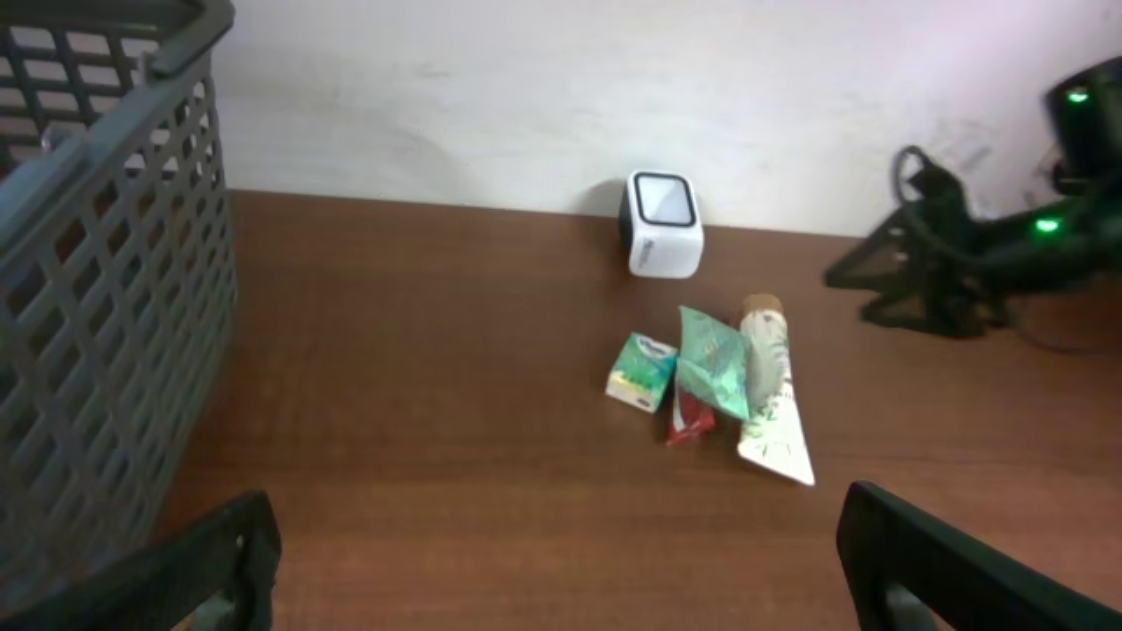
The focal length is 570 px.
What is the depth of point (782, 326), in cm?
59.5
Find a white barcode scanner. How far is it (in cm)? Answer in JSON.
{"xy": [660, 219], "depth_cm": 69.2}
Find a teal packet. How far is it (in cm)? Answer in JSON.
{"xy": [714, 347], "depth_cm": 54.0}
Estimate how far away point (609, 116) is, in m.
0.715
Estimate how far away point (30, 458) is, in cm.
23.8
